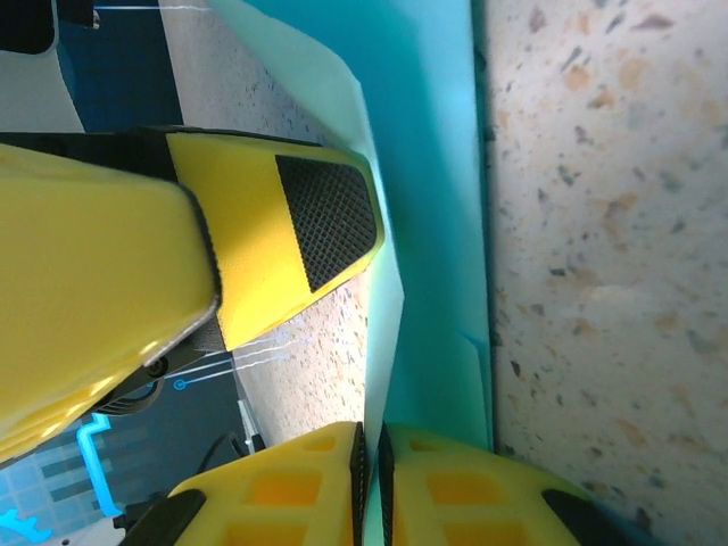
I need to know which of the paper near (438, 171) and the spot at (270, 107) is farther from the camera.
the spot at (270, 107)
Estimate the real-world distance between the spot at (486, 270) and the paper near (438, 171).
0.7 inches
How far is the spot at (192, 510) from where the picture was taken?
2.3 inches
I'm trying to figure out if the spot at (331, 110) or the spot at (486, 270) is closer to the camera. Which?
the spot at (486, 270)
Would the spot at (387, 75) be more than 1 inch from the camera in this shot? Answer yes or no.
yes
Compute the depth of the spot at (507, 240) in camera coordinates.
2.6 inches
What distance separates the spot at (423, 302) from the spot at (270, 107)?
4.7 inches
